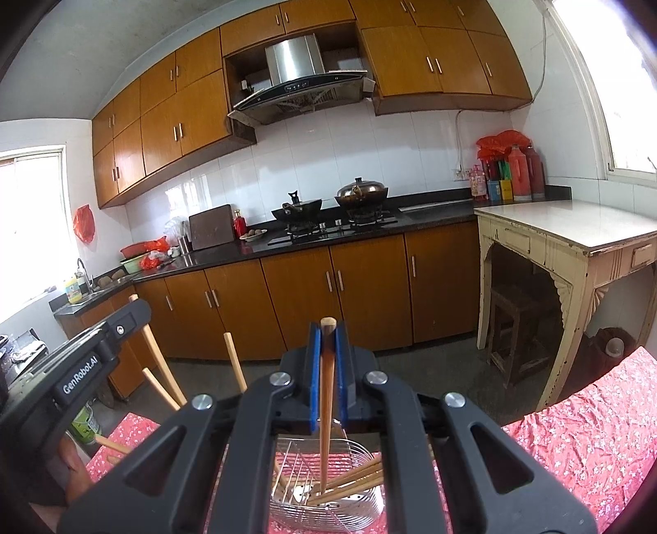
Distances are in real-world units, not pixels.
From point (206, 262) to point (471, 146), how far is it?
1.90 meters

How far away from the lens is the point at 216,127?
124.9 cm

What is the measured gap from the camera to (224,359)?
152.5 centimetres

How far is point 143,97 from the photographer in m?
1.20

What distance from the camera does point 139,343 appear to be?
1.40 m

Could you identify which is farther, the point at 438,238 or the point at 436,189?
the point at 436,189

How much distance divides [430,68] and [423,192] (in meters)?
0.84

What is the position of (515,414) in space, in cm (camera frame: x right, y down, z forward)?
(77.5, 60.4, 69.2)

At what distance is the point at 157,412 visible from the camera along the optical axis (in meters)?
1.06

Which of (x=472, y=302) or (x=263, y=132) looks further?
(x=263, y=132)

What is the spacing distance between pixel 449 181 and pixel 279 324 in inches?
56.83

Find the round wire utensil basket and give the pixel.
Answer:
[361,448]

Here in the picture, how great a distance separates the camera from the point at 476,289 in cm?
118.2

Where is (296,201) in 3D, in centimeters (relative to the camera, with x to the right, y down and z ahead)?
(-17.3, -37.0, 137.7)

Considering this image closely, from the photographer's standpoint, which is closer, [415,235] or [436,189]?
[415,235]

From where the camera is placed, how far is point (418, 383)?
108.8 centimetres

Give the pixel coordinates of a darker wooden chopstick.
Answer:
(327, 390)

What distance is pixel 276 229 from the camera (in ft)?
5.63

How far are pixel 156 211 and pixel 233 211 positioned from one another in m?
0.86
